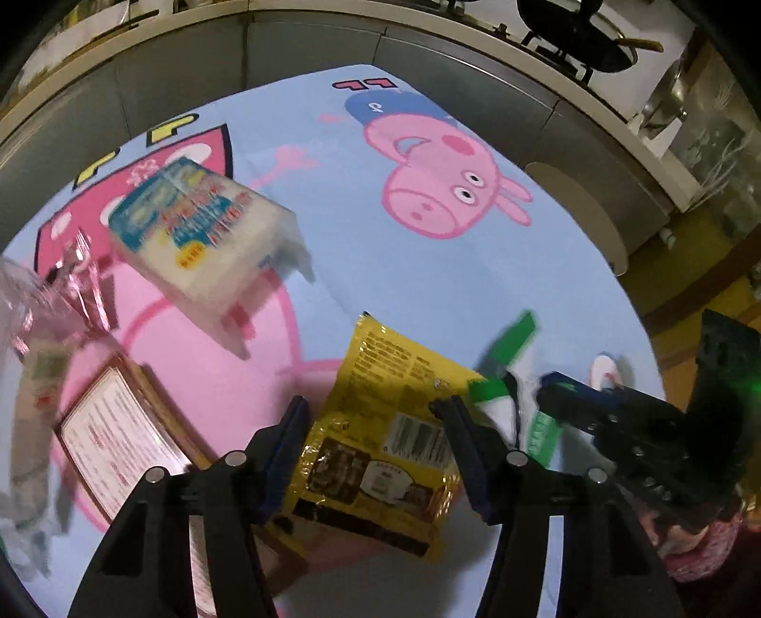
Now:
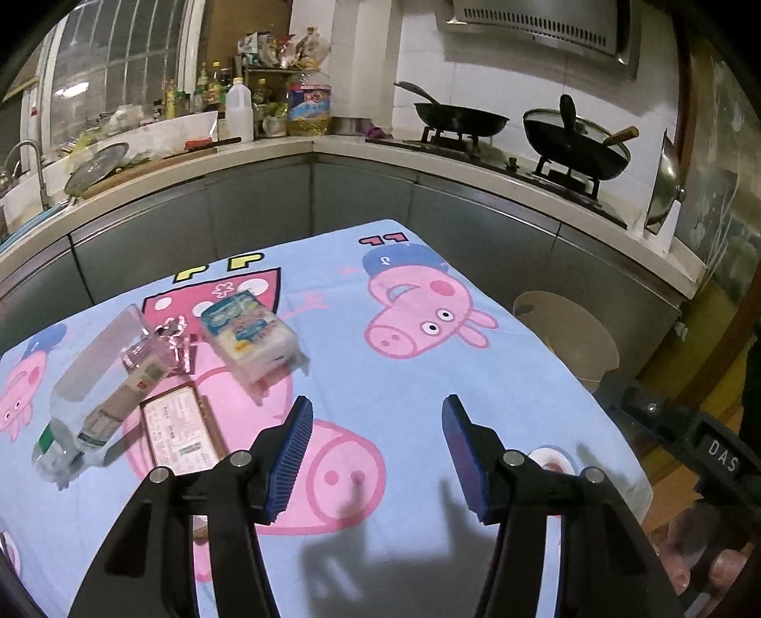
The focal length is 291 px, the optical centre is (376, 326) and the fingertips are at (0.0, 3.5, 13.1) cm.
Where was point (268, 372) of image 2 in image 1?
[244, 290]
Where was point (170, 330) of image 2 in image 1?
[67, 266]
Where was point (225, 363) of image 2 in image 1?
[164, 293]
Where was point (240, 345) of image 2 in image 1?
[188, 255]
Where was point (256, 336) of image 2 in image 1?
[214, 229]
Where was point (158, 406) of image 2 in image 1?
[79, 427]
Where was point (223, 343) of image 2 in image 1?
[154, 259]
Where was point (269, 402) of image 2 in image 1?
[260, 348]
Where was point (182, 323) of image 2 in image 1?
[82, 246]
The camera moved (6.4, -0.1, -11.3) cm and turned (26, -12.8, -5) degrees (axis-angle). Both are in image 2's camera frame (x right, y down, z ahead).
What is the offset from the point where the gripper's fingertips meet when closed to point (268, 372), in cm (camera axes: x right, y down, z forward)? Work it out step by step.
Match in image 1: (244, 290)
Lens distortion: too large to triangulate
Estimated depth ≈ 25.0 cm
Right of the camera ≈ -9.8 cm
Down from the camera ≈ 4.2 cm
From the fingertips = (right, down, depth) - fingertips = (-9.8, 4.2, 25.0) - (0.0, 3.5, 13.1) = (-9.8, 0.7, 11.9) cm
Between the fingers? no
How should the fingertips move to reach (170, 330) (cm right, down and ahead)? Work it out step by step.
Match in image 1: (67, 266)
Lens distortion: too large to triangulate
Estimated depth ≈ 25.1 cm
Right of the camera ≈ -21.7 cm
Down from the camera ≈ 0.5 cm
From the fingertips = (right, down, depth) - fingertips = (-21.7, 0.5, 25.1) - (0.0, 3.5, 13.1) = (-21.7, -3.0, 12.0) cm
Between the fingers? no
